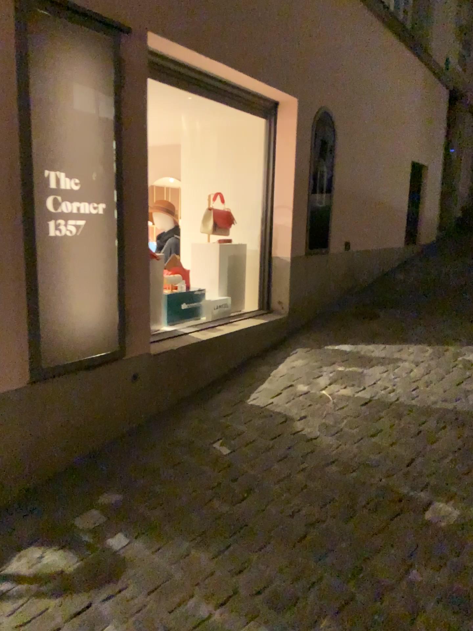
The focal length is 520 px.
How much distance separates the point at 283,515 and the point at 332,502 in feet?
0.64

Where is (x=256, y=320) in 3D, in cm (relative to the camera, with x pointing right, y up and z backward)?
(14, -8, -343)

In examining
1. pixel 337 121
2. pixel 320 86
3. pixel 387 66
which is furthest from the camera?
pixel 387 66

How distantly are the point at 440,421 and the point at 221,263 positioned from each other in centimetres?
186

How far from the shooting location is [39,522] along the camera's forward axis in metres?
1.87

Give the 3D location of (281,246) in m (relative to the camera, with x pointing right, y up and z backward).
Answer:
(0.32, 0.44, -3.71)

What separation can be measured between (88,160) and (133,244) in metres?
0.43

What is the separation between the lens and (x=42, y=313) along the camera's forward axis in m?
2.02

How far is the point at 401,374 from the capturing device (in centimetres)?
299

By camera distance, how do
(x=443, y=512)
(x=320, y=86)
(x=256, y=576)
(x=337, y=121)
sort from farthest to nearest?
(x=337, y=121) → (x=320, y=86) → (x=443, y=512) → (x=256, y=576)

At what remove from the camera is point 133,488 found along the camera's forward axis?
204cm

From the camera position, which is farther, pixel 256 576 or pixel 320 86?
pixel 320 86

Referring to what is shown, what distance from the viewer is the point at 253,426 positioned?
8.18 feet

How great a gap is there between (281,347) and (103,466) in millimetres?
1647

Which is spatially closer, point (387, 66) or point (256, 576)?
point (256, 576)

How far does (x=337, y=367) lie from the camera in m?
3.15

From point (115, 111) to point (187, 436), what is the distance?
1478mm

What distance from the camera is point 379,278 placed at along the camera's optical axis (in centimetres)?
496

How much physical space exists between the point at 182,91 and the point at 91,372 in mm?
1713

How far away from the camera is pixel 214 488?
2027 millimetres

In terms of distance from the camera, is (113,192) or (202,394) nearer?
(113,192)

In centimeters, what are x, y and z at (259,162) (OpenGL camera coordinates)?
(17, 106, -376)

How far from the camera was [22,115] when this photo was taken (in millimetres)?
1840
